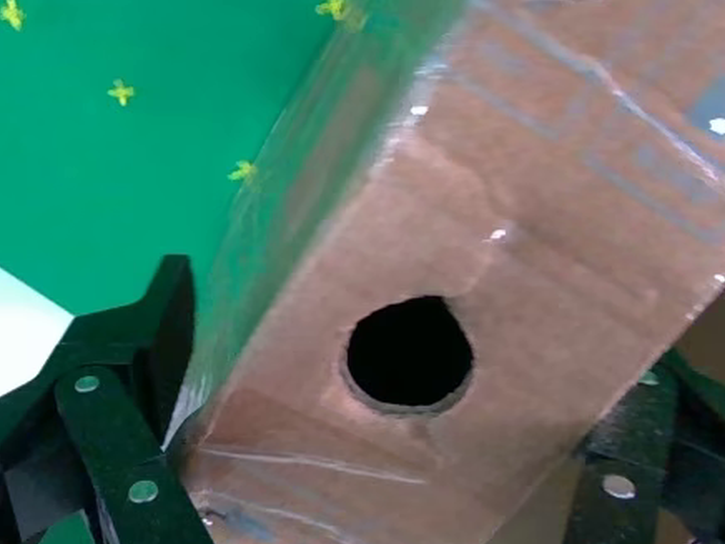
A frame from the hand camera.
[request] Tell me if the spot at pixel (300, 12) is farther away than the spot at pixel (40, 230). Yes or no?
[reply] no
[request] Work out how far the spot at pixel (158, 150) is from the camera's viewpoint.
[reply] Estimated at 33.5 centimeters.
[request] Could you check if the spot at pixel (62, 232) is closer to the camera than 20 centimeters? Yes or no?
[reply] no
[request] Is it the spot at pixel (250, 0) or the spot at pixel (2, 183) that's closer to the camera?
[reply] Should be the spot at pixel (250, 0).
